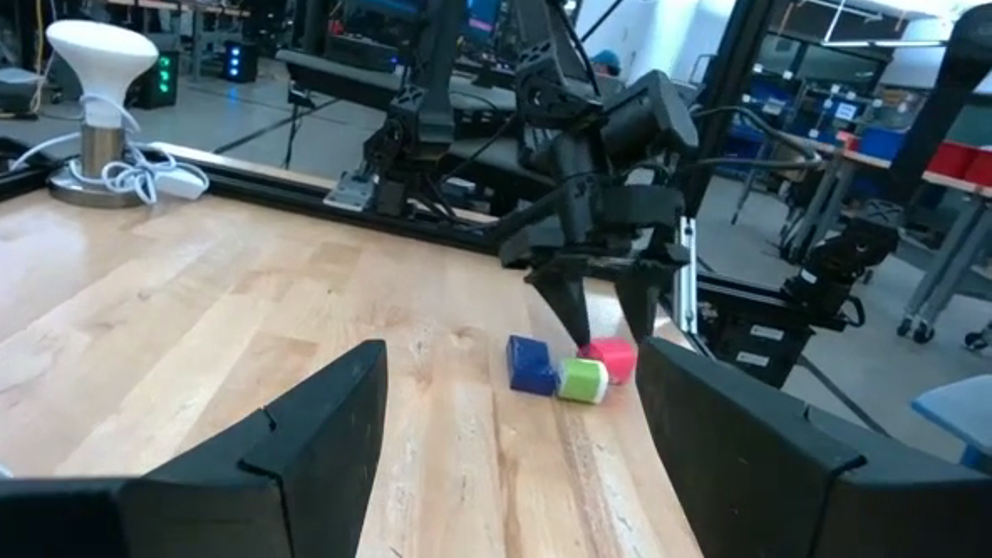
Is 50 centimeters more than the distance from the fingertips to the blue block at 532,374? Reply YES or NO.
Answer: YES
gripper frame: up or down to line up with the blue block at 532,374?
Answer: down
